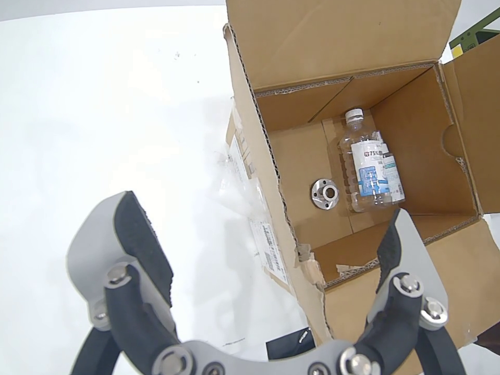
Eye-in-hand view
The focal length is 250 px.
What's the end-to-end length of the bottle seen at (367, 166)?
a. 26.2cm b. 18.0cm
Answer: b
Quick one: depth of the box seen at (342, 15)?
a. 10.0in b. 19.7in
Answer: a
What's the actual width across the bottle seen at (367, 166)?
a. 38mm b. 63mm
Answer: b
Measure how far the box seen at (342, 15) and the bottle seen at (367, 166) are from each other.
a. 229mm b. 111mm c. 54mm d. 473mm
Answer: a
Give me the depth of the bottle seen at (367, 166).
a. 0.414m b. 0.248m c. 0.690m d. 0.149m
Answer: a
